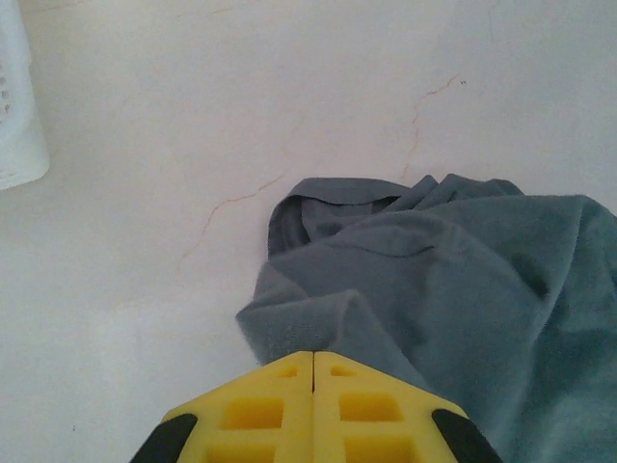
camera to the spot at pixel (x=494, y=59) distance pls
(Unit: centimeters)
About 42.7 cm.
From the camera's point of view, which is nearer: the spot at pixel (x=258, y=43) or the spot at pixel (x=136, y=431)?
The spot at pixel (x=136, y=431).
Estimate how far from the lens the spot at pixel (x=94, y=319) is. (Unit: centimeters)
About 30.3 cm.
